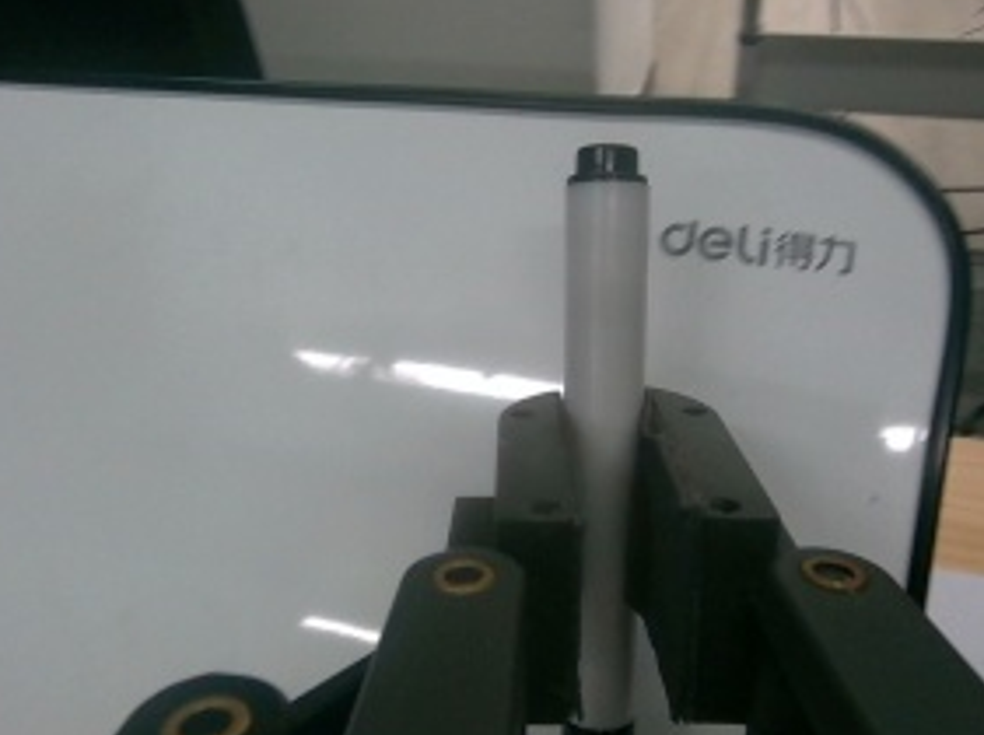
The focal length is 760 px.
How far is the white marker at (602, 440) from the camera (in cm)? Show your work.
Physical size ≈ 7.1 cm
Edges: (596, 729), (609, 145)
Size in pixels = √((609 − 596)² + (729 − 145)²) = 584 px
Depth = focal length × physical size ÷ size in pixels = 760 × 7.1 ÷ 584 = 9.2 cm
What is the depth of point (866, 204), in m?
0.115
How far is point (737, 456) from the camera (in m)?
0.085
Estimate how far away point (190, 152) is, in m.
0.146
